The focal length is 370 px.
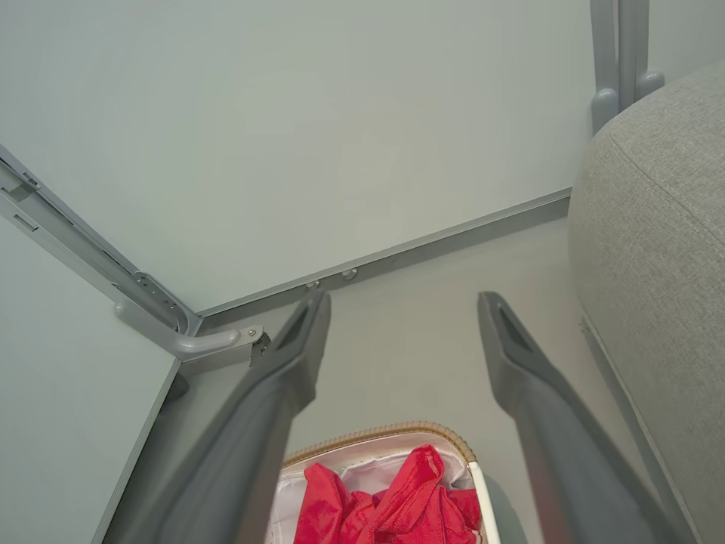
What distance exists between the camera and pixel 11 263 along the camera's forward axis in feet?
1.876

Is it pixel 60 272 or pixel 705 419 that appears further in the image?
pixel 60 272

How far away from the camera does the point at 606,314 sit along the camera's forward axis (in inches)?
12.83

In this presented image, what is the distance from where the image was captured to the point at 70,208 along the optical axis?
701mm

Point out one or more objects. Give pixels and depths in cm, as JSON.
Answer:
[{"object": "basket", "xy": [376, 437], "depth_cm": 40.1}, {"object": "clothing", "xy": [390, 499], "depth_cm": 35.2}]

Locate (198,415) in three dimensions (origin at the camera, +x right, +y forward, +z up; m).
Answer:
(-0.322, 0.756, -0.284)

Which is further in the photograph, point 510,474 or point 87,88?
point 87,88

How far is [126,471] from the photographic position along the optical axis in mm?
628

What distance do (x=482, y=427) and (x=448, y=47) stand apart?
0.520m

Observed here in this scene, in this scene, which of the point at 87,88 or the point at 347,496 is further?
the point at 87,88

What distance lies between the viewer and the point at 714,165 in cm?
21.5

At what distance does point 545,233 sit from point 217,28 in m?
0.614

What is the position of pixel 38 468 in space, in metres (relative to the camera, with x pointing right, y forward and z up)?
(-0.450, 0.526, -0.273)

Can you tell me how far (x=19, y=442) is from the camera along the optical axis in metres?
0.517

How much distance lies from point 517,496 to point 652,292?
0.301 m

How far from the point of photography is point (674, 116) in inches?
10.34

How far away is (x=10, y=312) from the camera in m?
0.553

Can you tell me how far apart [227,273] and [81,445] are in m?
0.369
